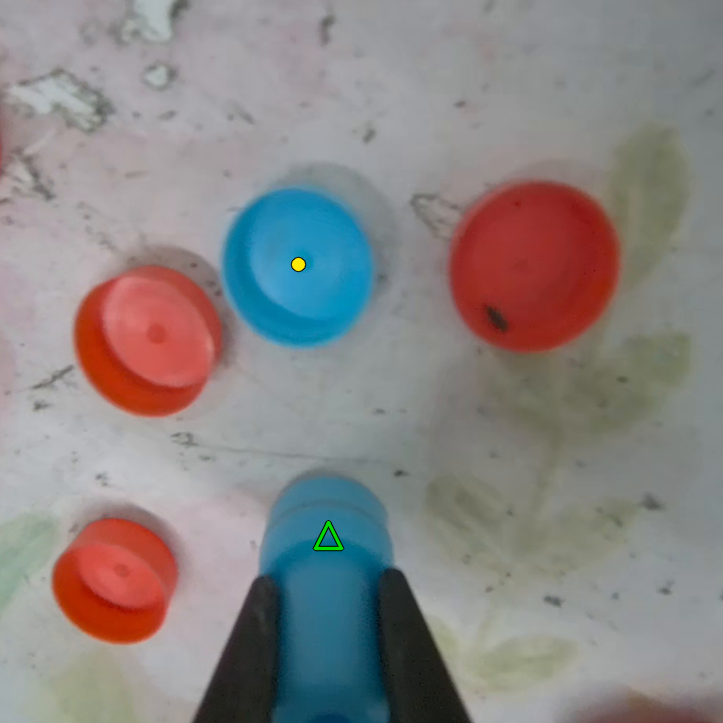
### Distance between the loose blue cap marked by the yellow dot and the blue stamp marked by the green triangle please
4.5 cm

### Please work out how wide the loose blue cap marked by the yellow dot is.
2.6 cm

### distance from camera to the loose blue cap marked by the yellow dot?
9.5 cm

